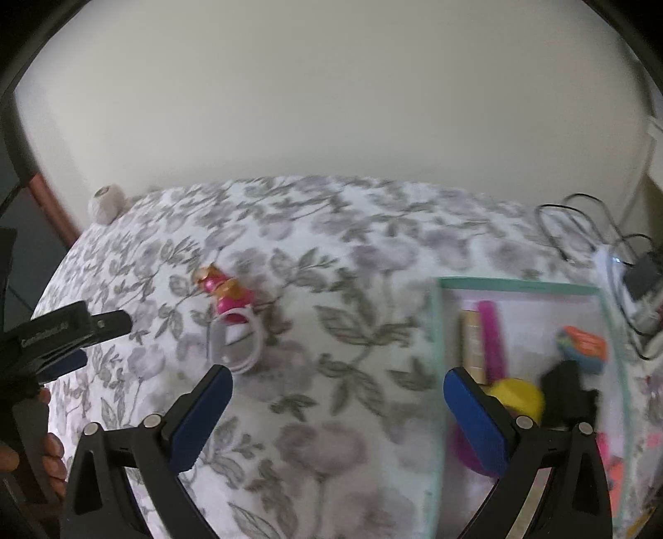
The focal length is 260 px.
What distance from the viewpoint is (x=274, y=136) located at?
36.3 cm

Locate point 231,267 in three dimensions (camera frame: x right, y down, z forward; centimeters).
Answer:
(-12.3, -2.9, 28.2)

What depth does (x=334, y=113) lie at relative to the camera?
317 millimetres

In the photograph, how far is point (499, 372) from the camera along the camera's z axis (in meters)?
0.170

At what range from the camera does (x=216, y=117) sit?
34.5 cm

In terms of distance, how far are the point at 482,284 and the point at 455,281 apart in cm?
2.9

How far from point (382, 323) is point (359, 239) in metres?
0.107

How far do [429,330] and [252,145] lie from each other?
1.344 ft

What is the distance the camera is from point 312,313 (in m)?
0.235

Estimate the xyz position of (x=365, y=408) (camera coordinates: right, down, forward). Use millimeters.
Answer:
(22, 89, 181)

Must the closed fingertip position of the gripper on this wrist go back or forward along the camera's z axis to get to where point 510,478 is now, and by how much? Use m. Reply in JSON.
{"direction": "back", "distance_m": 0.089}

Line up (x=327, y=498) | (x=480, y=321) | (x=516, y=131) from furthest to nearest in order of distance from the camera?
(x=516, y=131) > (x=480, y=321) > (x=327, y=498)

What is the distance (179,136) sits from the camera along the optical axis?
15.07 inches

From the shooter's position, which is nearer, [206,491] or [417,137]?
[206,491]

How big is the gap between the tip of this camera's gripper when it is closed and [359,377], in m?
0.076

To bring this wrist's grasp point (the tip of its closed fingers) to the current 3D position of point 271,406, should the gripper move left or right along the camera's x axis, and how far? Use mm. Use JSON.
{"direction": "left", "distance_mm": 54}

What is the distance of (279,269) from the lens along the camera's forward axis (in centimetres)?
27.0

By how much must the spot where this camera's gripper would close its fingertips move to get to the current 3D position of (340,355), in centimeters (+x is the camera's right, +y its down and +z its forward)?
(0.3, 1.6, 8.0)

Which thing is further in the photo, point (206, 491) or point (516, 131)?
point (516, 131)

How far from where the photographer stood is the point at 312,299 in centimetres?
24.3

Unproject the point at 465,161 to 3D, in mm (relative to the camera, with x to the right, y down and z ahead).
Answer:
(202, -204, 323)

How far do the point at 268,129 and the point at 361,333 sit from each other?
1.186 feet

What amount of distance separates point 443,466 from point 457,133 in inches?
15.97

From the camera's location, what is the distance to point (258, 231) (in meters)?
0.312

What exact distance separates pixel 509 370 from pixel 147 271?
0.459 meters

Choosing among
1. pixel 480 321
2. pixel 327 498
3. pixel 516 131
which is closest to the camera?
pixel 327 498
